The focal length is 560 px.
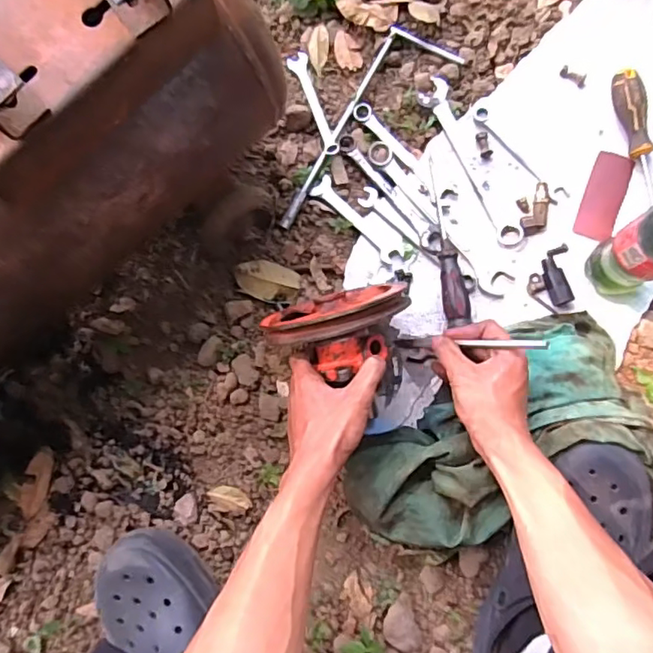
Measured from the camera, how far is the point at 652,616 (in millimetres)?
328

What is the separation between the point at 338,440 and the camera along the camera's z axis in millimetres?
467

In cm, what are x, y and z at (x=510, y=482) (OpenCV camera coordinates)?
(14.5, 12.4, 44.2)

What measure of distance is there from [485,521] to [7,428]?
0.526 meters

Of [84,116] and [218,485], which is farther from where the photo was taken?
[218,485]

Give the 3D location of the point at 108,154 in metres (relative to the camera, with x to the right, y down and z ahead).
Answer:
(-0.167, -0.131, 0.423)

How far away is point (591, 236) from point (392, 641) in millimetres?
480

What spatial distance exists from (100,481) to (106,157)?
373 millimetres

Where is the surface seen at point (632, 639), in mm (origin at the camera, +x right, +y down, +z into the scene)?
(177, 181, 325)

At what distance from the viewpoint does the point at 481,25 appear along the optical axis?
2.237ft

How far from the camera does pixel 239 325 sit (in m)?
0.640

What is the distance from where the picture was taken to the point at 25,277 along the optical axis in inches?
17.55

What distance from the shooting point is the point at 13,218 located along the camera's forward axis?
418 mm

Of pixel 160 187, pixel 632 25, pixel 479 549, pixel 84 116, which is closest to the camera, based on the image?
pixel 84 116

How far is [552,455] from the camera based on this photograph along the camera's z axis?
0.517 metres

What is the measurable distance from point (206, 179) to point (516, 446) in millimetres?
362

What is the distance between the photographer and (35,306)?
47.7cm

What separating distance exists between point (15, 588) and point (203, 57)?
0.587 m

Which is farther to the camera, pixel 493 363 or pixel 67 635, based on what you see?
pixel 67 635

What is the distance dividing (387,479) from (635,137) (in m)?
0.455

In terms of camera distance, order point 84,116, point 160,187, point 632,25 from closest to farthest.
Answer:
point 84,116
point 160,187
point 632,25

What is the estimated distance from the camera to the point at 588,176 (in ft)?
2.053
